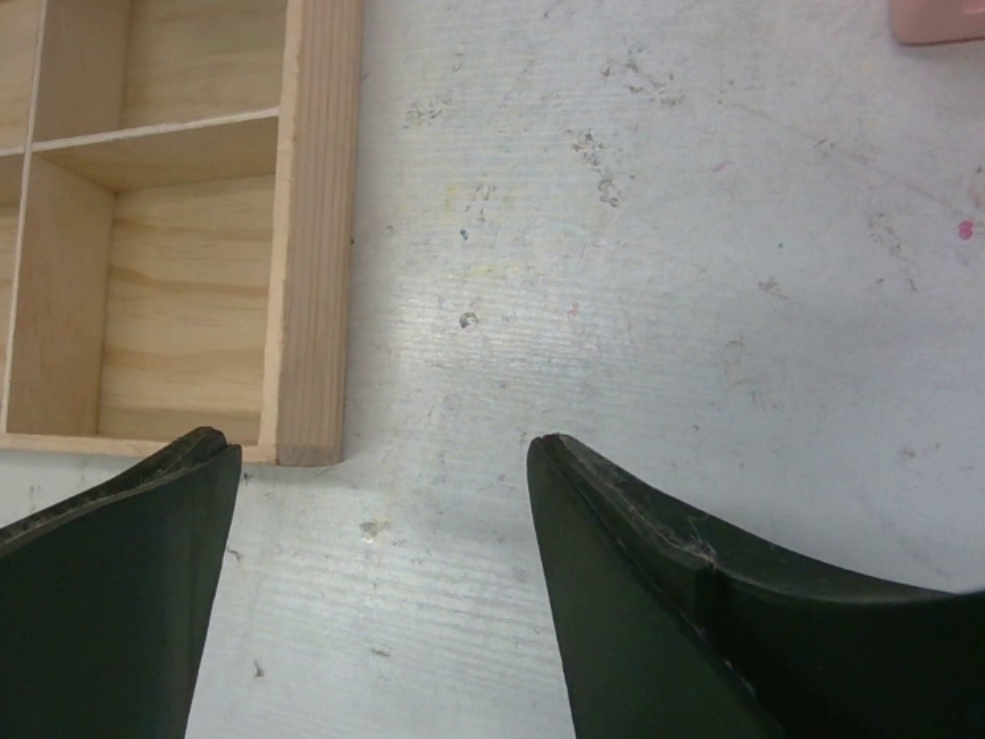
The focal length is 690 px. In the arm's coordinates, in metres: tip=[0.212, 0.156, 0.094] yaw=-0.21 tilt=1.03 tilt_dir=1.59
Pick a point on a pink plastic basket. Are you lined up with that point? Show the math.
Pink plastic basket: at (942, 8)
Where the gripper would land if lowered vertically: (479, 441)
Offset right in the picture ≈ 0.135 m
Offset up in the picture ≈ 0.119 m
Picture right, in the arm's axes = (cos(yaw), sin(yaw)) = (cos(-0.21), sin(-0.21)) = (0.978, -0.208)
Picture up, in the arm's axes = (-sin(yaw), cos(yaw)) = (0.208, 0.978)
Move = offset right × picture right + offset up × picture up = 0.135 × (0.978, -0.208) + 0.119 × (0.208, 0.978) = (0.157, 0.088) m
Target = tip + move = (0.212, 0.156) + (0.157, 0.088) = (0.369, 0.244) m
Length of the move = √(0.157² + 0.088²) = 0.180 m
Lined up (within 0.02 m)? 0.180 ≥ 0.02, so no
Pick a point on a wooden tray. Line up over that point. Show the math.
Wooden tray: at (40, 156)
Where the gripper would land if lowered vertically: (479, 441)
Offset right in the picture ≈ -0.158 m
Offset up in the picture ≈ 0.106 m
Picture right, in the arm's axes = (cos(yaw), sin(yaw)) = (cos(-0.21), sin(-0.21)) = (0.978, -0.208)
Picture up, in the arm's axes = (-sin(yaw), cos(yaw)) = (0.208, 0.978)
Move = offset right × picture right + offset up × picture up = -0.158 × (0.978, -0.208) + 0.106 × (0.208, 0.978) = (-0.132, 0.137) m
Target = tip + move = (0.212, 0.156) + (-0.132, 0.137) = (0.080, 0.293) m
Length of the move = √((-0.132)² + 0.137²) = 0.190 m
Lined up before moving (within 0.02 m)? 0.190 ≥ 0.02, so no
